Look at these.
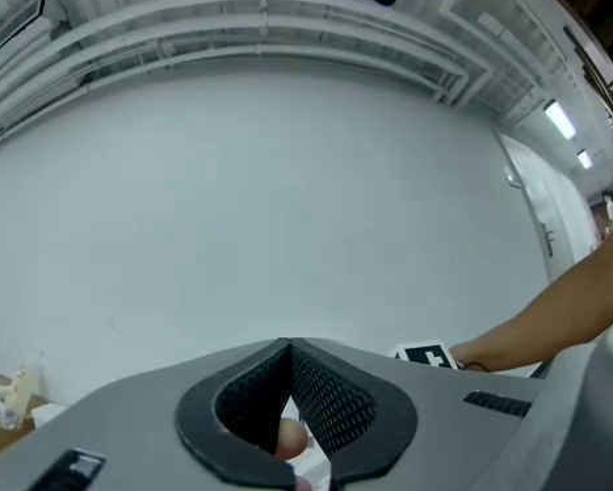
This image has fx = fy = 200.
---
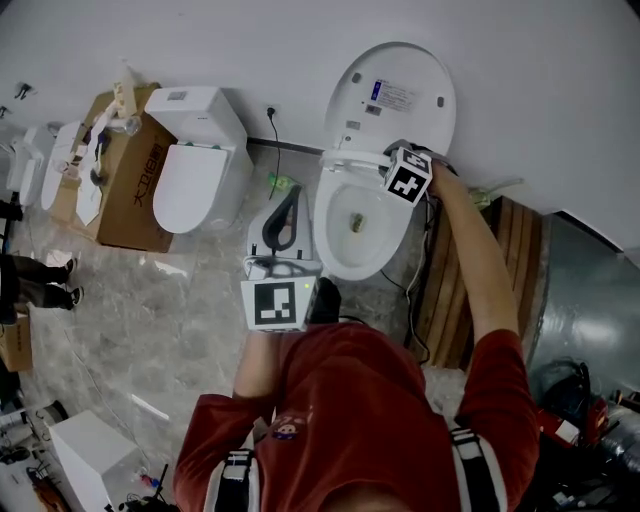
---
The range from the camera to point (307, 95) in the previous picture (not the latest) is ninety-eight centimetres.
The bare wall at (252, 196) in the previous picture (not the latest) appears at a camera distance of seventy-three centimetres.
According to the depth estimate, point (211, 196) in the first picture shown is seventy centimetres from the camera.
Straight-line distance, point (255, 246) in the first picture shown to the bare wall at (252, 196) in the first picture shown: twenty centimetres.
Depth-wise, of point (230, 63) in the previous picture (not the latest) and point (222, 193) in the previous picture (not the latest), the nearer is point (222, 193) in the previous picture (not the latest).
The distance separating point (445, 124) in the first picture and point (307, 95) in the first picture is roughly one hundred five centimetres.
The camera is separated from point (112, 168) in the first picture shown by sixty-four centimetres.
